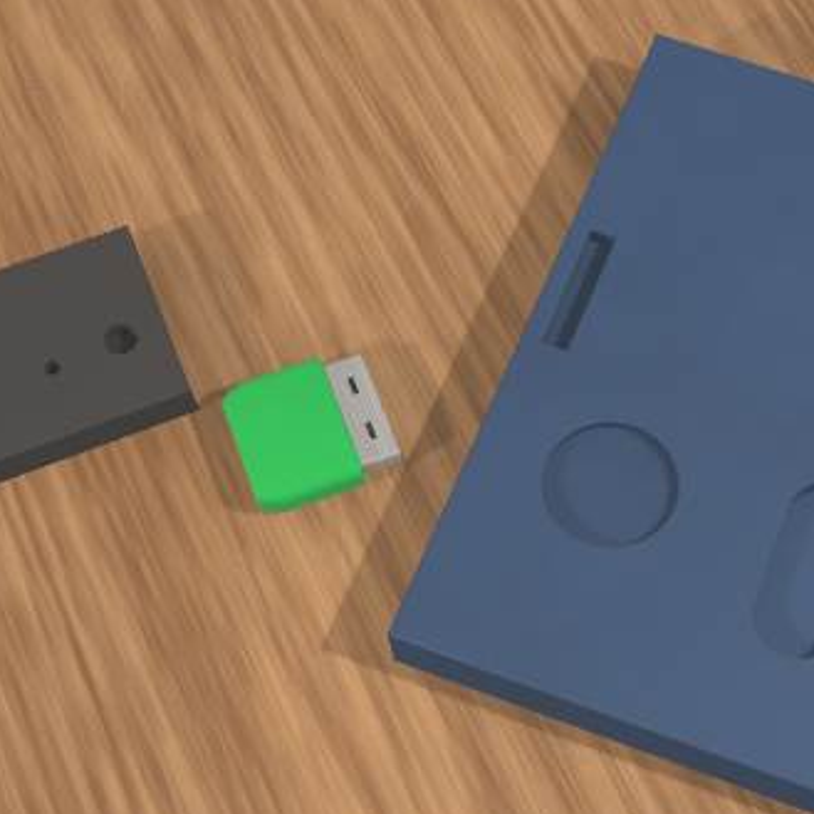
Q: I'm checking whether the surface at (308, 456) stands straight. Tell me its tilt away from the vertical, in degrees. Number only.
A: 90
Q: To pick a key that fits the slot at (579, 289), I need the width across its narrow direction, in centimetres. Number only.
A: 0.7
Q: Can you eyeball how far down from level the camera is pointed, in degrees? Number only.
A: 62
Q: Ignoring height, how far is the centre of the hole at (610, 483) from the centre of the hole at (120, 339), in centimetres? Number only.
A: 13.5
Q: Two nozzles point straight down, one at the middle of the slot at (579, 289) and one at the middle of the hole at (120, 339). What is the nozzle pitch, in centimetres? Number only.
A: 12.1
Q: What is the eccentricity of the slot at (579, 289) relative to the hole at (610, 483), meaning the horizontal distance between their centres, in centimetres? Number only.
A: 5.7
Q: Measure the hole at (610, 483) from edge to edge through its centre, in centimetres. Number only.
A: 3.4
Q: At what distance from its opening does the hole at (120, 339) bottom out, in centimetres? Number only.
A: 0.5
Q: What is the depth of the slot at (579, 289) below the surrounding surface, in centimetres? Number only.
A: 0.5
